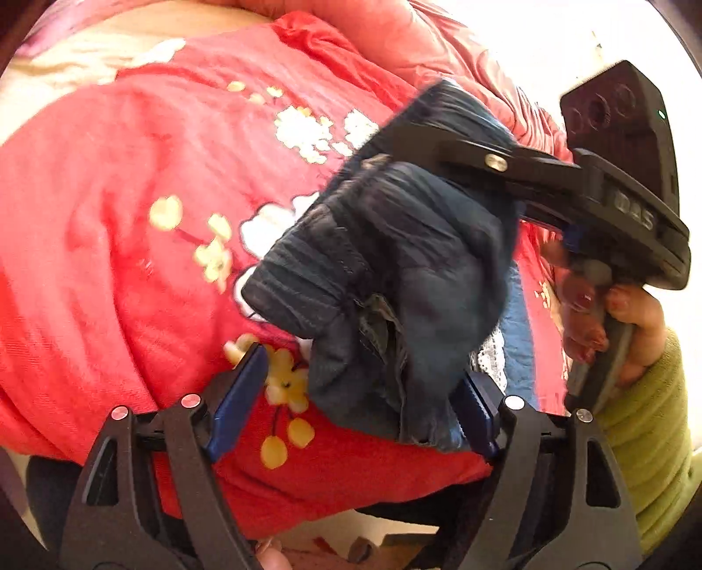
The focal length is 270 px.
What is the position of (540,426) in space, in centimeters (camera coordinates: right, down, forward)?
(5.5, 4.3, 5.6)

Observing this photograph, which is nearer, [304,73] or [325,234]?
[325,234]

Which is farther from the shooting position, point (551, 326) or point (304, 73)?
point (551, 326)

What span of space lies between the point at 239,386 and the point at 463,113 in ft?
0.434

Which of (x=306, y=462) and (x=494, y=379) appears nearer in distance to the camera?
(x=306, y=462)

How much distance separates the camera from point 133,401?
6.8cm

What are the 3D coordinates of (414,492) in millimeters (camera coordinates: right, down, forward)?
(49, 162, 155)

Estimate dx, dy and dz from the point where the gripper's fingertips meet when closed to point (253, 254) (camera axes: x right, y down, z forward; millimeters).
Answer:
(-50, -48, 4)

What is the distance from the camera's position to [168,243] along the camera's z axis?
0.317 ft

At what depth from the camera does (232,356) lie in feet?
0.336

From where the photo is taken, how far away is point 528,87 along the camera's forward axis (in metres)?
0.606

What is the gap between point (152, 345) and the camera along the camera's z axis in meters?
0.081

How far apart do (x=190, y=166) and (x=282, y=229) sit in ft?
0.219

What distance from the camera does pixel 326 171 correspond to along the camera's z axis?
0.216m

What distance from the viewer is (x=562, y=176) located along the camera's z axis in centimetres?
6.2

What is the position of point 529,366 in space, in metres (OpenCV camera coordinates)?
(0.207, 0.100, 0.252)

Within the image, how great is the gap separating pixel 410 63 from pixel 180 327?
2.016 feet

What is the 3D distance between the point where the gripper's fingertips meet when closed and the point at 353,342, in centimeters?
3.0

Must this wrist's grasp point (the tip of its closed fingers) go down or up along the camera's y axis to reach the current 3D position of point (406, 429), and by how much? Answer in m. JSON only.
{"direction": "down", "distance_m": 0.031}

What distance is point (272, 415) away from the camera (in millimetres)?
103

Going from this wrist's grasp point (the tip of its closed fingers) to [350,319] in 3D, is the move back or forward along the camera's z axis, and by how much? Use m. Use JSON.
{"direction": "back", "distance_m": 0.029}

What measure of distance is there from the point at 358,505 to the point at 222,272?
16.4 centimetres

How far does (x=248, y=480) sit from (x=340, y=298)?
92mm

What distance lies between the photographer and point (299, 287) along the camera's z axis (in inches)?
3.83

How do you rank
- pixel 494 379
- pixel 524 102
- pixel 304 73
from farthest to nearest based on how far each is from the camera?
pixel 524 102
pixel 304 73
pixel 494 379

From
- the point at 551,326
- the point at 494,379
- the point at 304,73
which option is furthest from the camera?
the point at 551,326

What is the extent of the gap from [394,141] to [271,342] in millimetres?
99
